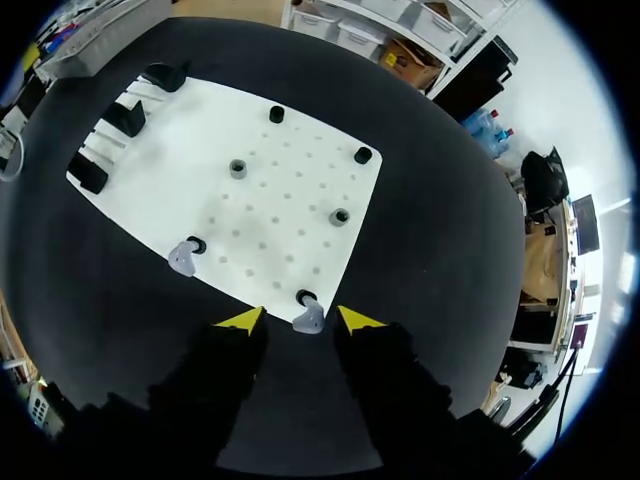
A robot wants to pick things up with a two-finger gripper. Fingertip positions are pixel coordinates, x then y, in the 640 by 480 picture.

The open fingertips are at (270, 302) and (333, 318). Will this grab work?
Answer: Yes

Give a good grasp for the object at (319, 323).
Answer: [[278, 297], [330, 318]]

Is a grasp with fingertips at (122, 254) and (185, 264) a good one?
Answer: No

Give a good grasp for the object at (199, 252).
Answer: [[167, 254], [219, 258]]

